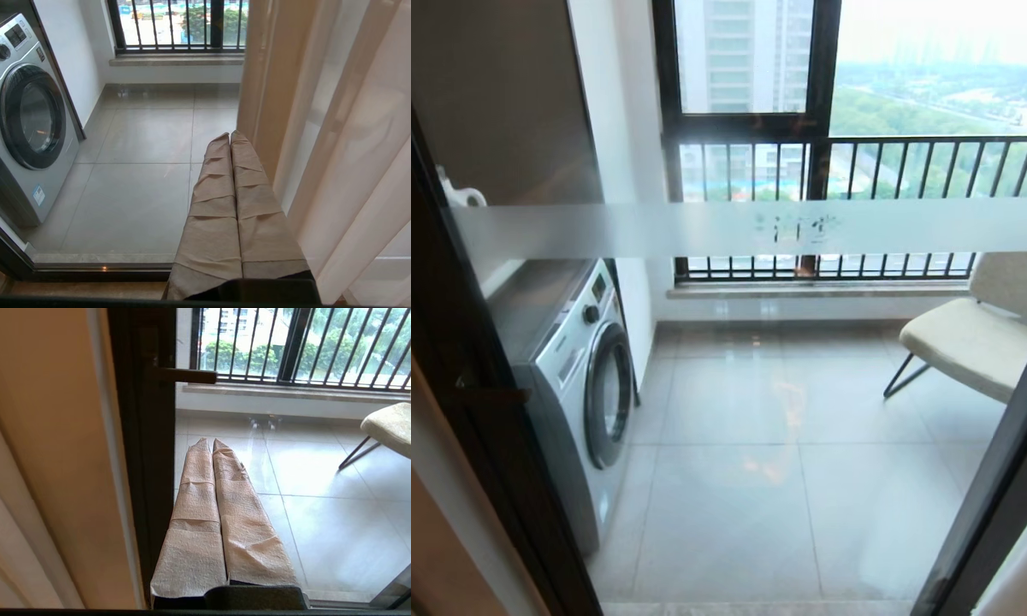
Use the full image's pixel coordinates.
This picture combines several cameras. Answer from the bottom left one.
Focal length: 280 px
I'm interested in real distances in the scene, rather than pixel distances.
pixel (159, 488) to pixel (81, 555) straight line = 10.6 in
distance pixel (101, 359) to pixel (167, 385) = 4.8 in
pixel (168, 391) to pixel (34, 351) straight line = 8.7 in
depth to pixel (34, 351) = 15.2 in
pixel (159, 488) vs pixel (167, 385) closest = pixel (167, 385)
